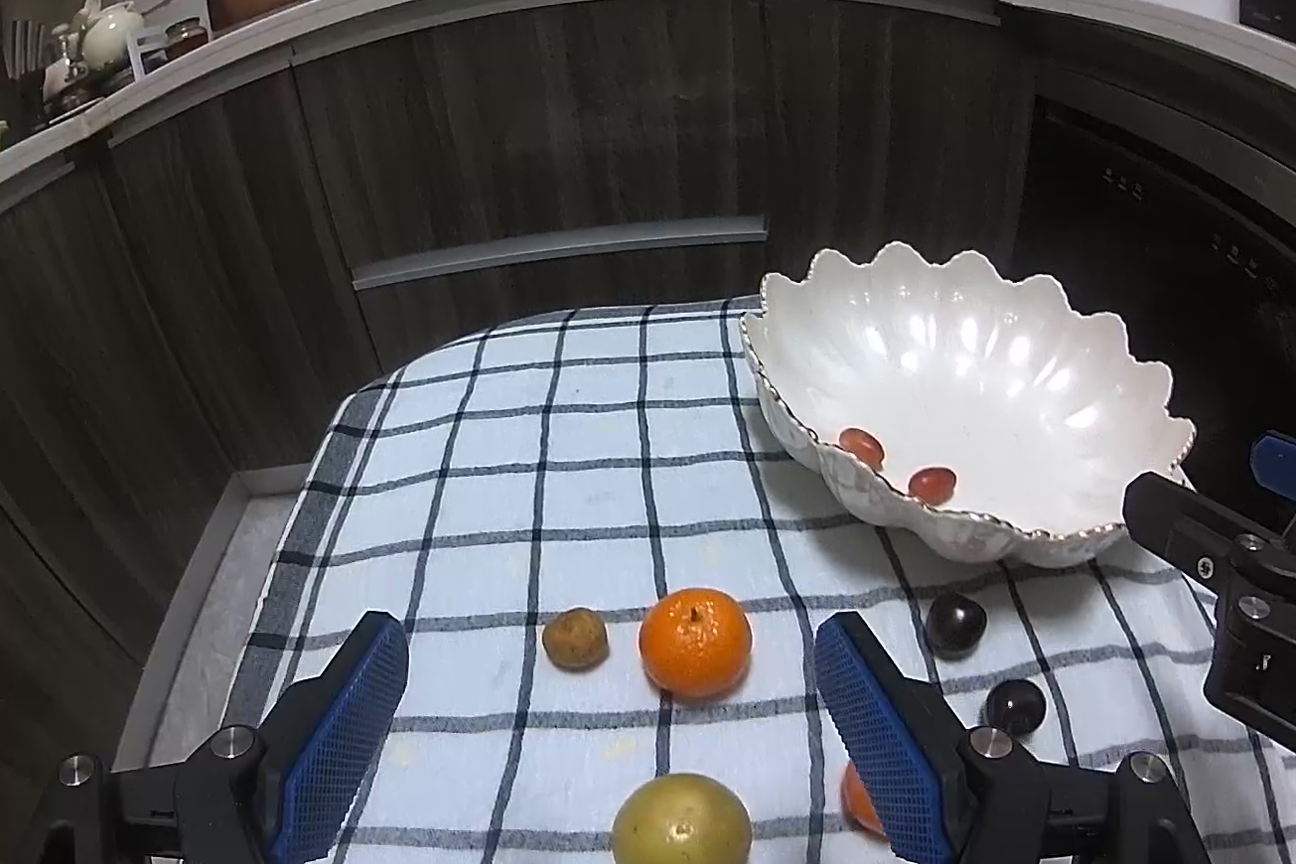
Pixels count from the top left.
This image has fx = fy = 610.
the small round tan fruit @ column 576, row 639 how wide
Answer:
Around 27 mm.
distance from camera to the red oval fruit @ column 935, row 482?
Answer:
Around 290 mm.
